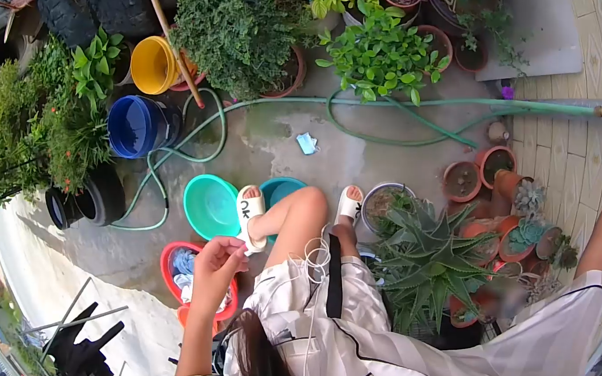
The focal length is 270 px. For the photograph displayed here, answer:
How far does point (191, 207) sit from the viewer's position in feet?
4.903

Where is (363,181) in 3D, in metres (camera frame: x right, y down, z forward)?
(0.290, -0.026, 1.245)

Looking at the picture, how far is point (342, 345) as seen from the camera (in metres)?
0.282

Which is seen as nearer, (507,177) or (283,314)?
(283,314)

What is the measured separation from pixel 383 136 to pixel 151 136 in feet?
3.672

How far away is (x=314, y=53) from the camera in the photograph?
3.680 feet

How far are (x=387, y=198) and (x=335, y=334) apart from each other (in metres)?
0.838

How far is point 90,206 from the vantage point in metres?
1.568

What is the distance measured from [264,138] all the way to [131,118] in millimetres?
1481

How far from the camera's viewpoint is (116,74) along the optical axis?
1.087 meters

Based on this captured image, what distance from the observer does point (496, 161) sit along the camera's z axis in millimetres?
966

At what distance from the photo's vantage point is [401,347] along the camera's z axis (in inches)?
10.58

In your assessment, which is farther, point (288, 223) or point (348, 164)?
point (348, 164)

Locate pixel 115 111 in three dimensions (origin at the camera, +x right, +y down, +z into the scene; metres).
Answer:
(-0.993, -0.372, 1.169)

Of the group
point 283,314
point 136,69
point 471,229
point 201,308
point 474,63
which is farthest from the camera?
point 136,69

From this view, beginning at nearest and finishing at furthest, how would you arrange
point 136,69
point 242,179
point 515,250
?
point 515,250, point 136,69, point 242,179

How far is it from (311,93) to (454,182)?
2.526 ft

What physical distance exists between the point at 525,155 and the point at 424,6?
793 millimetres

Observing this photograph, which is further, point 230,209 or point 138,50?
point 230,209

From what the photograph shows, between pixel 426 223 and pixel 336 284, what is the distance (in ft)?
1.178

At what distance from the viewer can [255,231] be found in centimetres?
103.5

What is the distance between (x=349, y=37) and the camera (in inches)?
29.49

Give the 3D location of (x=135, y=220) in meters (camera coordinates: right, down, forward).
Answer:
(-1.248, 0.279, 1.790)
